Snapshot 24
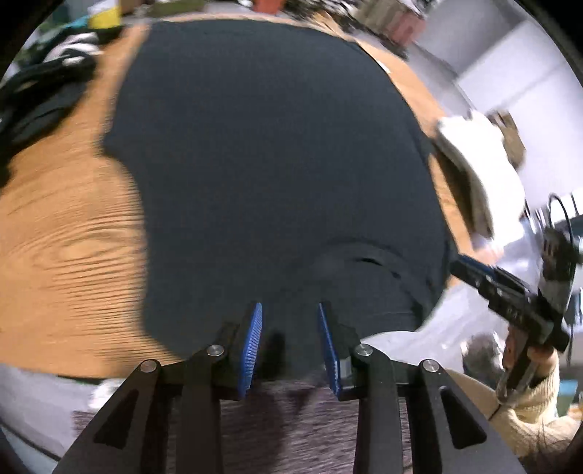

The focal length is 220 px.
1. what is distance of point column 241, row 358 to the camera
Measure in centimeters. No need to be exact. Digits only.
7
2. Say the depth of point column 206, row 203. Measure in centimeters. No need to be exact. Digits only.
17
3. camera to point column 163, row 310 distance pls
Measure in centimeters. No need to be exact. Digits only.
15
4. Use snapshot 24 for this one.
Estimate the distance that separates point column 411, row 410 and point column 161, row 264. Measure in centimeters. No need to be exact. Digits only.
18
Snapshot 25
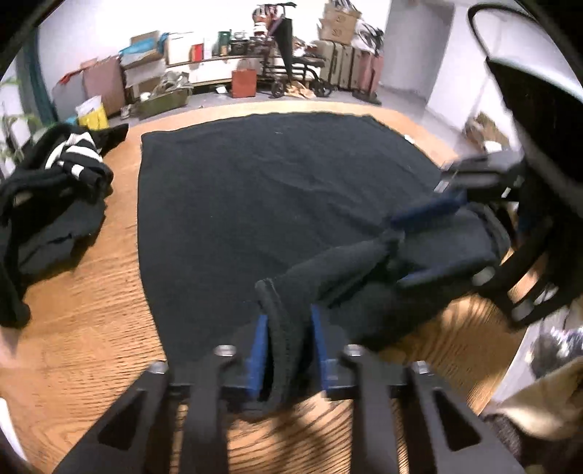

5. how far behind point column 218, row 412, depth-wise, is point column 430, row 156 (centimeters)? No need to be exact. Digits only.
40
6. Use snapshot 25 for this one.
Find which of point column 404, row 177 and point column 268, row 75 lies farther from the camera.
point column 268, row 75
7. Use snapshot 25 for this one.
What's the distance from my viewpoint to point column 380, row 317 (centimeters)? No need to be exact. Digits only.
16
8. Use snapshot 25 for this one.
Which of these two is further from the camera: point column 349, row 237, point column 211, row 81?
point column 211, row 81
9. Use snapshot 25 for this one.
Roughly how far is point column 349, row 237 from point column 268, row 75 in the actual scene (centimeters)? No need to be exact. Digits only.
206
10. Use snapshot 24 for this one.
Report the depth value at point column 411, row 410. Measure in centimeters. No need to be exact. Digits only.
6
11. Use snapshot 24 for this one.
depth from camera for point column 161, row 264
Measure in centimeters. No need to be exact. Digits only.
15
